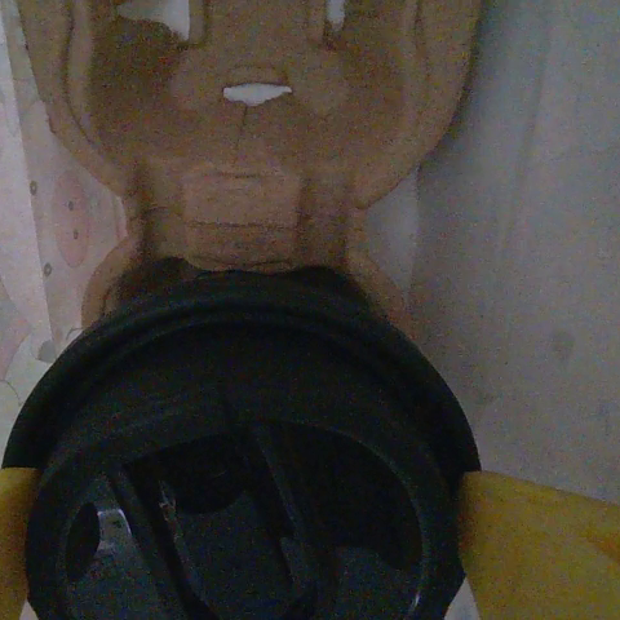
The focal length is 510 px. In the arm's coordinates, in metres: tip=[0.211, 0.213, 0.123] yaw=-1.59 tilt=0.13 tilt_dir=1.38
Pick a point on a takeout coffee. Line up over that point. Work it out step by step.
Takeout coffee: at (246, 452)
Where the gripper would land: (250, 491)
Gap right in the picture ≈ 0.000 m
Gap up in the picture ≈ 0.014 m
Picture right, in the arm's axes = (cos(yaw), sin(yaw)) = (cos(-1.59), sin(-1.59)) = (-0.019, -1.000)
Picture up, in the arm's axes = (-sin(yaw), cos(yaw)) = (1.000, -0.019)
Move = gap right × picture right + gap up × picture up = 0.000 × (-0.019, -1.000) + 0.014 × (1.000, -0.019) = (0.014, 0.000) m
New position = tip + move = (0.211, 0.213) + (0.014, 0.000) = (0.225, 0.213) m
Length of the move = √(0.014² + 0.000²) = 0.014 m
Lined up before the move (within 0.02 m)? 0.014 < 0.02, so yes
